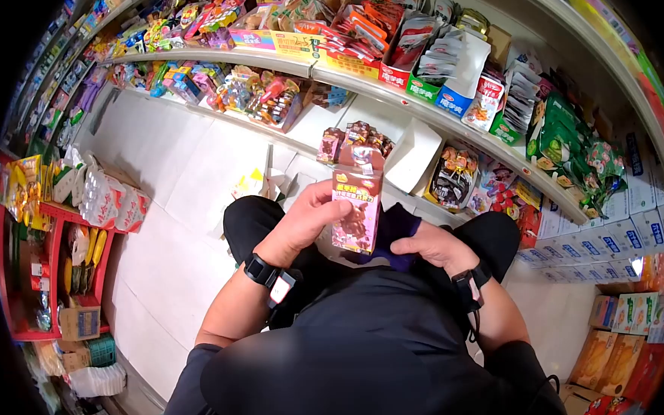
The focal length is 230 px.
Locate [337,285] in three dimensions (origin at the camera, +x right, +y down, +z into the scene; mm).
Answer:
(9, 150, 432)

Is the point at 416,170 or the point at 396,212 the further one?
the point at 416,170

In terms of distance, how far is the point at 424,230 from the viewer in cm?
36.2

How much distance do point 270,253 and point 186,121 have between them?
1390mm

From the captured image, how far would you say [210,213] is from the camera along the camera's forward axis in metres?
0.975

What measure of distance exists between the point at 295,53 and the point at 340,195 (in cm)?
44.7

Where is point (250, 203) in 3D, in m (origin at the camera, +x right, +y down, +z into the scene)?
(-0.177, -0.009, 0.484)

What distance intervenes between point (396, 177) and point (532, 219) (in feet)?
1.865

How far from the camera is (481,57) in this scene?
0.382m

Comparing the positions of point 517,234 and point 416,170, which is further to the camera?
point 416,170

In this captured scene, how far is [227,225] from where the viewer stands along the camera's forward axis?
0.484 meters

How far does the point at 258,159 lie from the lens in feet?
3.339

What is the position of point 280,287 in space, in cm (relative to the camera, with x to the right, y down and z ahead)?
(-7.6, 11.5, 31.5)

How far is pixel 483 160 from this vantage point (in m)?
0.859

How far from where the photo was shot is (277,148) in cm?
109.4

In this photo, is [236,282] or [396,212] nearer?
[236,282]

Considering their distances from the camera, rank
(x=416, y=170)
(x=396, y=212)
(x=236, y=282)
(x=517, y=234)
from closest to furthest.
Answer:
(x=236, y=282) → (x=396, y=212) → (x=517, y=234) → (x=416, y=170)

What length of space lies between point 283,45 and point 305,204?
1.527 feet

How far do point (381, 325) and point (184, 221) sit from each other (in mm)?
1099

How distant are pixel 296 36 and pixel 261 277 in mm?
528

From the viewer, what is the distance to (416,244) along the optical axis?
1.130ft

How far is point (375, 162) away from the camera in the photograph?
27.7 centimetres

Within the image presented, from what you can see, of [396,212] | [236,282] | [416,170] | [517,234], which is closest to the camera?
[236,282]
